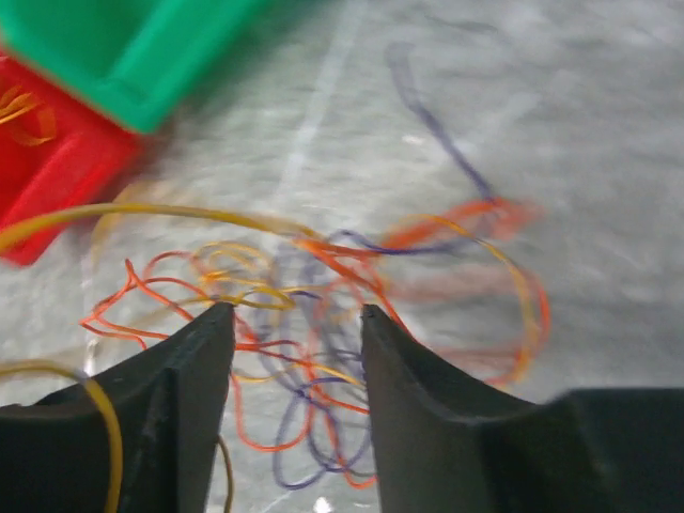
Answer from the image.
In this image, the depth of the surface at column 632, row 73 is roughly 0.16 metres.
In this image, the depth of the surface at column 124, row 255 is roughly 0.27 metres.
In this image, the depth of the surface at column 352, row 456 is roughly 0.22 metres.
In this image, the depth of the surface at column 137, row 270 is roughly 0.27 metres.
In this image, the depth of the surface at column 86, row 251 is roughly 0.29 metres.
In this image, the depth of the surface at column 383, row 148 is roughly 0.20 metres.
